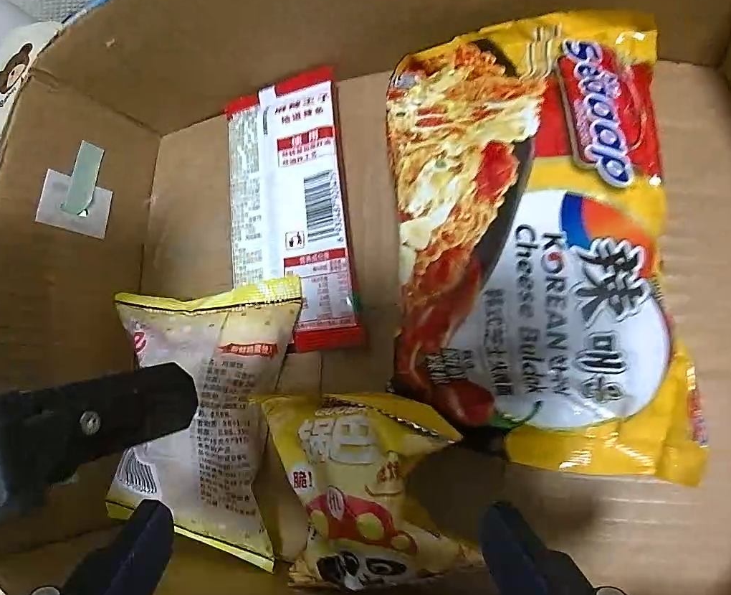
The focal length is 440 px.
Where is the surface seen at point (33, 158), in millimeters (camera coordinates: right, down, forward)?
(-157, -78, 165)

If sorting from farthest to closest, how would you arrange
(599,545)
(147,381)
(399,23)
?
(399,23)
(599,545)
(147,381)

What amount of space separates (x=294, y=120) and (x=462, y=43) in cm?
8.3

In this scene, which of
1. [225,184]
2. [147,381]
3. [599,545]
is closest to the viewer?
[147,381]

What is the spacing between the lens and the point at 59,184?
180 mm

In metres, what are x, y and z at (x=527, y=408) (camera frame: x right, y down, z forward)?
(0.052, 0.033, 0.130)

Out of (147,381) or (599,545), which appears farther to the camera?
(599,545)

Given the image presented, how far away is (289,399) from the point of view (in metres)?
0.159

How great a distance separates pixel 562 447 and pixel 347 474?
70 millimetres

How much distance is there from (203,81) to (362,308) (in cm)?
14.2

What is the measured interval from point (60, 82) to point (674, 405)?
293 mm

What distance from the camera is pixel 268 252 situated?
0.187 m

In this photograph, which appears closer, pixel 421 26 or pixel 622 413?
pixel 622 413

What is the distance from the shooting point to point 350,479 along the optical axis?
12.9 centimetres

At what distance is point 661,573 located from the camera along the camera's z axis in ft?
0.374

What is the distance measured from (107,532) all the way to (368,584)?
0.480ft

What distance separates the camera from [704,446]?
101 mm

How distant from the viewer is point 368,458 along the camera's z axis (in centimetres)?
13.0

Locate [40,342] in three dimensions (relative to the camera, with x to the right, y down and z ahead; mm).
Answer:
(-152, 14, 168)

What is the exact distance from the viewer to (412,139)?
15.6 cm

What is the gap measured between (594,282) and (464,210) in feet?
0.149

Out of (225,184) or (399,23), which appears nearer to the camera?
(399,23)

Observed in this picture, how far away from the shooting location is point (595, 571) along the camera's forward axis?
123 millimetres
